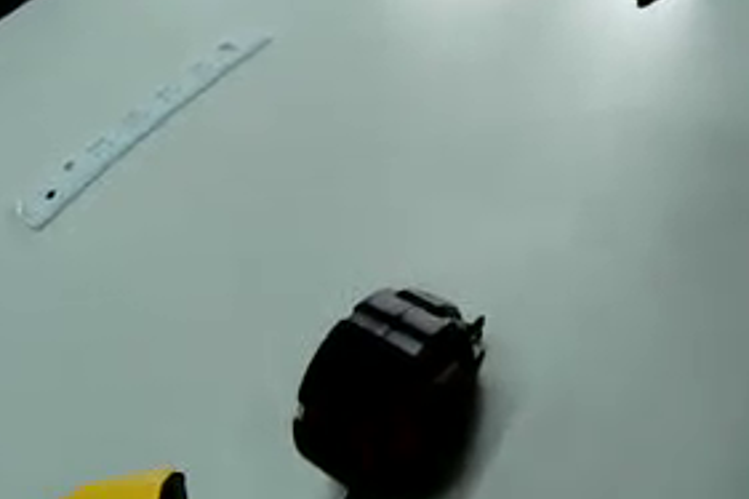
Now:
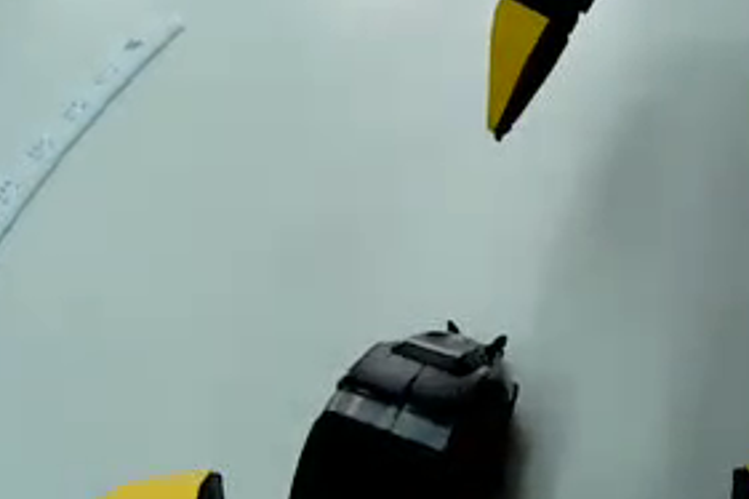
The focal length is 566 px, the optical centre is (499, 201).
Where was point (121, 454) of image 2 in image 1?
[168, 360]
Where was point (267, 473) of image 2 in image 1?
[285, 389]
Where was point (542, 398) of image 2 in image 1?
[508, 368]
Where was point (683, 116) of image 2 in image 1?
[674, 177]
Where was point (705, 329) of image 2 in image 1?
[649, 343]
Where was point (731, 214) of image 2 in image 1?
[694, 260]
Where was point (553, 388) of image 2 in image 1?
[518, 361]
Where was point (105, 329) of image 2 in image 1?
[174, 266]
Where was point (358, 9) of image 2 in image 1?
[423, 51]
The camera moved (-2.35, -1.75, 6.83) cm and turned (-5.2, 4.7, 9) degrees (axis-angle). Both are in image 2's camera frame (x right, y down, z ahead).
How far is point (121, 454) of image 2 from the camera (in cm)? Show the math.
Match in image 1: (168, 360)
Lens distortion: too large to triangulate
Estimated depth: about 18.7 cm
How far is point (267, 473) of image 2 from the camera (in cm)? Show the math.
Match in image 1: (285, 389)
Lens distortion: too large to triangulate
Estimated depth: about 18.9 cm
